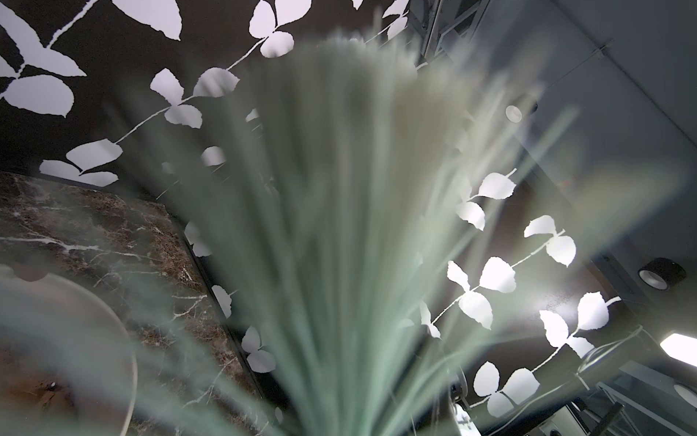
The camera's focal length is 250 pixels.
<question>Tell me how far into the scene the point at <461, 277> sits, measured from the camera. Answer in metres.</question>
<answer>Approx. 0.726 m</answer>
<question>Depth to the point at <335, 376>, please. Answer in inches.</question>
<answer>Approx. 2.9 in</answer>
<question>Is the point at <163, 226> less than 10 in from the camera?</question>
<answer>No</answer>
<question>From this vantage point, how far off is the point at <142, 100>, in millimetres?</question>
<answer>Approx. 485 mm</answer>
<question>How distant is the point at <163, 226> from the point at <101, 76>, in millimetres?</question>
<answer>Approx. 382 mm</answer>
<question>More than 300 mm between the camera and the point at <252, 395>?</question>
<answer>Yes</answer>
